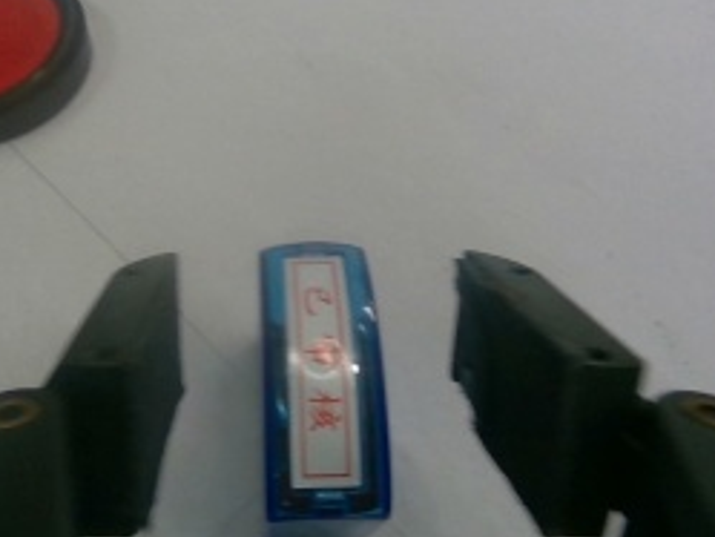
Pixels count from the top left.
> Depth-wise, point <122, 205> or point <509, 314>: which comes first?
Point <509, 314>.
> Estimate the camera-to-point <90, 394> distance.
Around 6.9 centimetres.
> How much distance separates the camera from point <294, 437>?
Around 9.8 centimetres.
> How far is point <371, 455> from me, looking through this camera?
Around 10.0 centimetres.
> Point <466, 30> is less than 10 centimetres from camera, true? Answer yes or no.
No.
